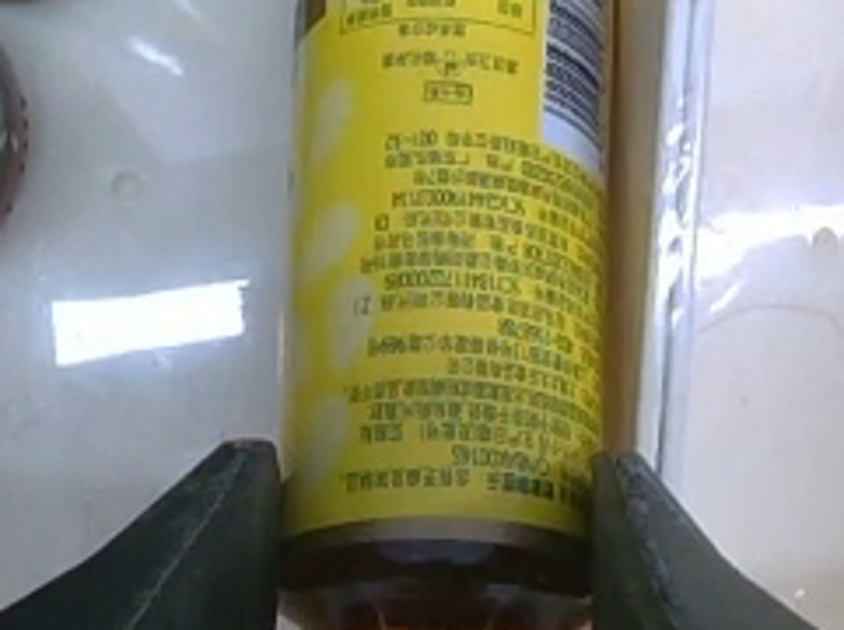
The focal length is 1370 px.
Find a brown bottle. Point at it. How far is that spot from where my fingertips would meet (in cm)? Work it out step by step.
Where the fingertips would meet: at (433, 471), depth ≈ 14.8 cm
Brown bottle: at (443, 337), depth ≈ 14.0 cm
Forward = object depth - fingertip depth = 14.0 - 14.8 = -0.8 cm
Right of the fingertips ≈ 0.1 cm
Down from the fingertips ≈ -1.5 cm
Distance = √(forward² + right² + down²) = √((-0.8)² + 0.1² + (-1.5)²) = 1.7 cm
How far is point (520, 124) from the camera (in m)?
0.15
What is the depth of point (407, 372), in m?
0.14
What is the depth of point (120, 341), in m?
0.22
